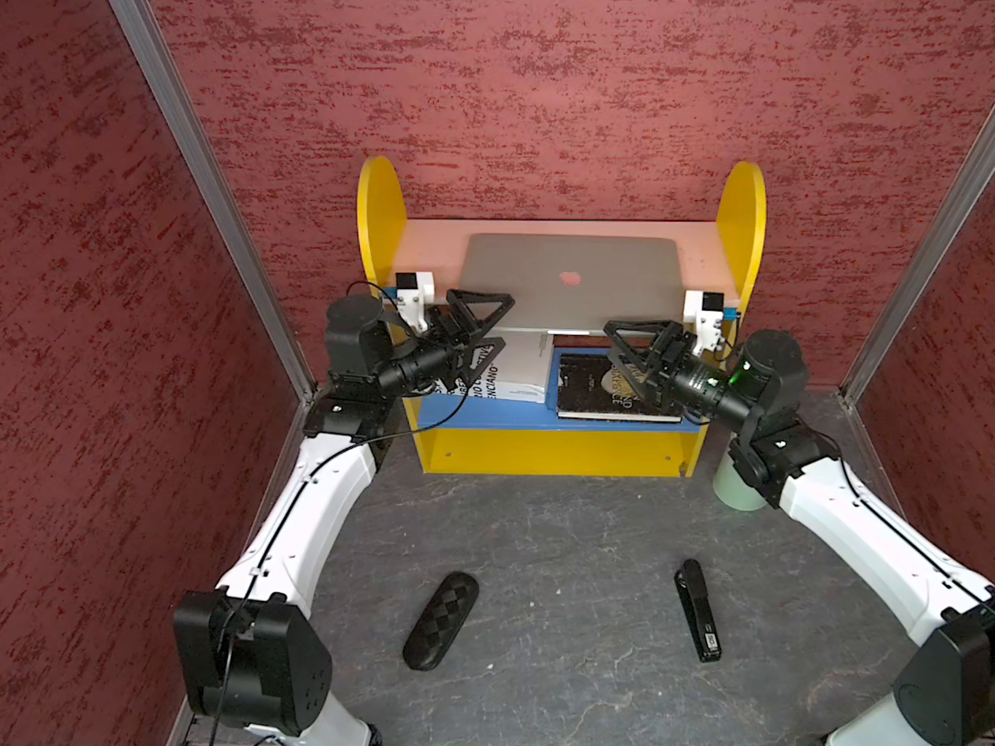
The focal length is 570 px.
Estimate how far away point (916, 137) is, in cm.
86.8
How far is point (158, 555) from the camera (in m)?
0.81
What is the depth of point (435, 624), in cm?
86.8
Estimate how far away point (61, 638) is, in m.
0.66
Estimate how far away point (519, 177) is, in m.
0.91
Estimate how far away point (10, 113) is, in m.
0.59
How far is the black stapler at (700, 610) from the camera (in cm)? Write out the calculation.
Real size ≈ 14.9 cm
Opposite edges: (685, 561), (714, 659)
Size in pixels = √((714 - 685)² + (659 - 561)²) = 102 px
Distance = focal length × real size / size in pixels = 570 × 14.9 / 102 = 83.3 cm
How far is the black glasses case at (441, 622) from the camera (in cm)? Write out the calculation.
Real size ≈ 15.6 cm
Opposite edges: (414, 668), (468, 575)
Size in pixels = √((468 - 414)² + (668 - 575)²) = 108 px
Distance = focal length × real size / size in pixels = 570 × 15.6 / 108 = 82.3 cm
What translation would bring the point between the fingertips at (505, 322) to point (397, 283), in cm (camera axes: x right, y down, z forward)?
-12.9, -4.1, -2.9
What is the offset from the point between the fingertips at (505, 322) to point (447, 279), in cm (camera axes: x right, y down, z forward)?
-8.9, -7.7, 8.1
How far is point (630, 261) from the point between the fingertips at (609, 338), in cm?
17.5
